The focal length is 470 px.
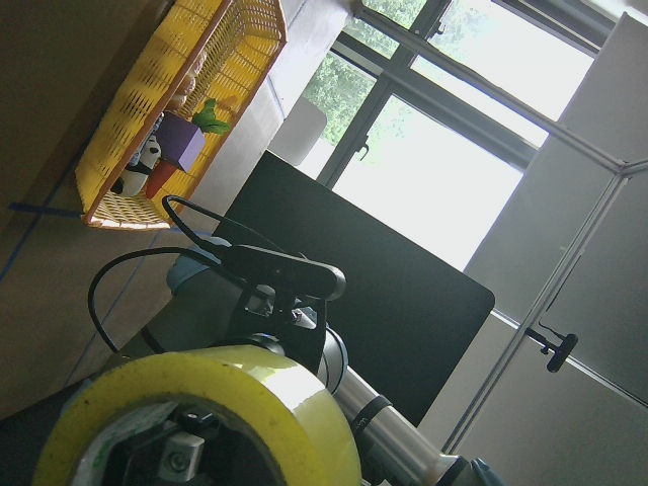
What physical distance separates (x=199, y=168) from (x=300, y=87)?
2.060ft

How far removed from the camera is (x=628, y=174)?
132.2cm

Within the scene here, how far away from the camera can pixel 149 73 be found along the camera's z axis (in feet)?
1.853

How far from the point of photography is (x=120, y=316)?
104.5 cm

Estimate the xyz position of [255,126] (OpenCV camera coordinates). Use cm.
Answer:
(-17.0, -29.6, 116.5)

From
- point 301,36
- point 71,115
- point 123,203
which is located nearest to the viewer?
point 71,115

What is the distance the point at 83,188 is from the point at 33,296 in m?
0.218

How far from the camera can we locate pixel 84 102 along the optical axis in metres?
0.536

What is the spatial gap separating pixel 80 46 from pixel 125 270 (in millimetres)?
533

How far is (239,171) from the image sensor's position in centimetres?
126.8

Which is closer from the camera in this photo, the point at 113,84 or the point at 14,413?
the point at 113,84

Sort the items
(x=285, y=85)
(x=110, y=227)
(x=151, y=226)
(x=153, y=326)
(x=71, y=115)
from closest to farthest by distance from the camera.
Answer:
(x=153, y=326) → (x=71, y=115) → (x=110, y=227) → (x=151, y=226) → (x=285, y=85)

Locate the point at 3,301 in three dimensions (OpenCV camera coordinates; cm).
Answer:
(-41.8, 7.2, 61.1)

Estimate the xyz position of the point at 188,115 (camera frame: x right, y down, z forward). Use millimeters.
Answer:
(-226, -217, 785)

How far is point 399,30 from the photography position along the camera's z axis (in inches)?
53.40

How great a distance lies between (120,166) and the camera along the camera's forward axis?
0.550 metres

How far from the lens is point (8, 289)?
60.8 centimetres

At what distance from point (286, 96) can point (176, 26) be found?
70.9cm

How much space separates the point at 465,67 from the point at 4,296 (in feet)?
4.148

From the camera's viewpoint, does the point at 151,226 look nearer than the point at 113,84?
No

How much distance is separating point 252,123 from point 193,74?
0.535 metres

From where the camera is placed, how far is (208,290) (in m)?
0.459

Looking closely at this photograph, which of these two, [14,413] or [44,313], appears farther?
[14,413]
